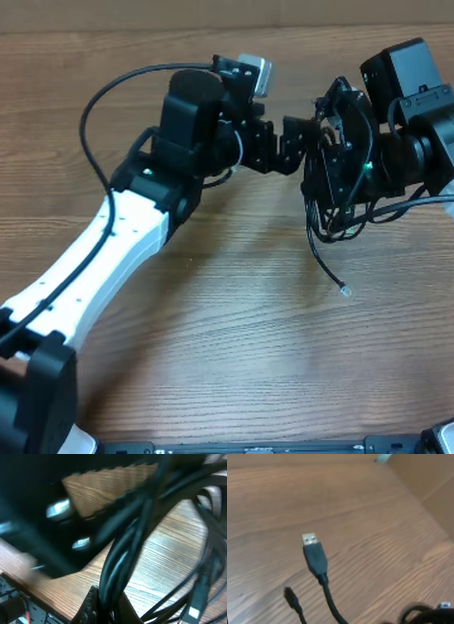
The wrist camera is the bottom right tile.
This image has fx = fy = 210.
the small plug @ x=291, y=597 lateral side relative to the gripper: Left.
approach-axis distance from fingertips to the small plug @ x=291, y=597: 7.6 inches.
